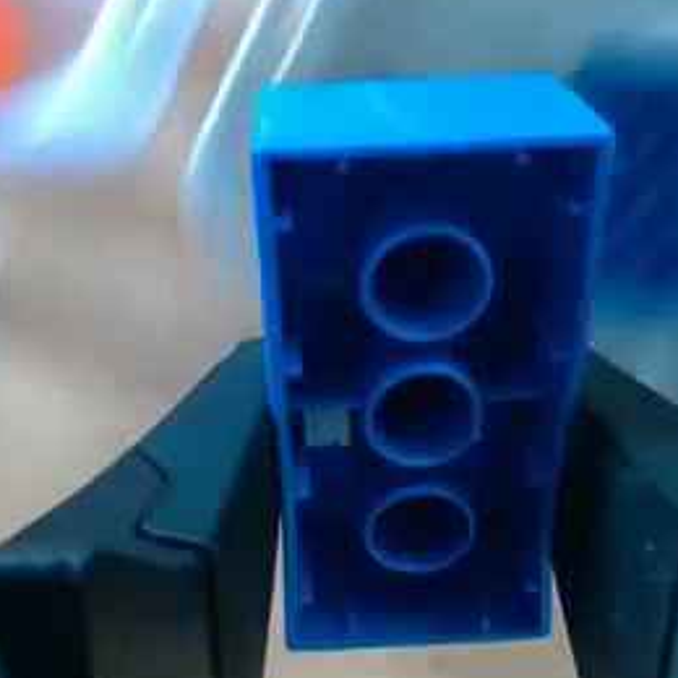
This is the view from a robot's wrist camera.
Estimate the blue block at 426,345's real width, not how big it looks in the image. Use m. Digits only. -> 0.029
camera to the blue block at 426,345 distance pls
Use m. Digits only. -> 0.084
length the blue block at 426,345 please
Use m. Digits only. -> 0.064
